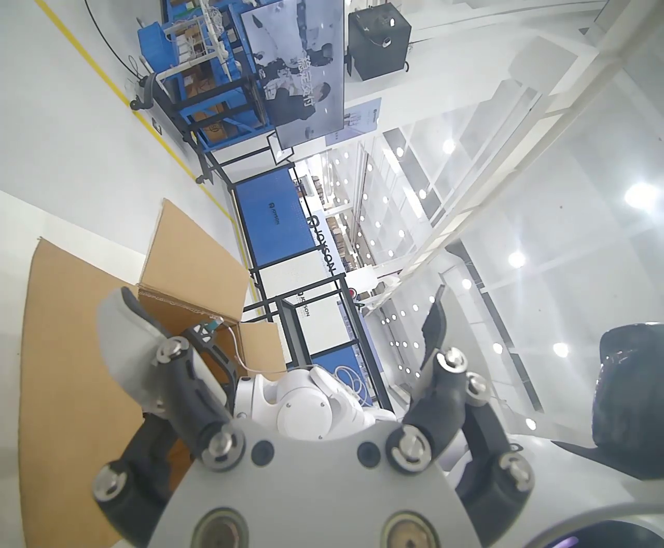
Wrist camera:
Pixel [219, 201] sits three hundred thirteen centimetres from the camera.
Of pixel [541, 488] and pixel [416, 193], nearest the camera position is pixel [541, 488].
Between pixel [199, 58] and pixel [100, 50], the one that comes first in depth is pixel [100, 50].
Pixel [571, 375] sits three hundred sixty-seven centimetres from the camera.
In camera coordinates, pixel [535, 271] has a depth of four hundred seven centimetres.
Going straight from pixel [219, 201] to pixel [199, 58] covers one hundred forty-three centimetres.
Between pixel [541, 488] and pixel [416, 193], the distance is five hundred eighty-eight centimetres.
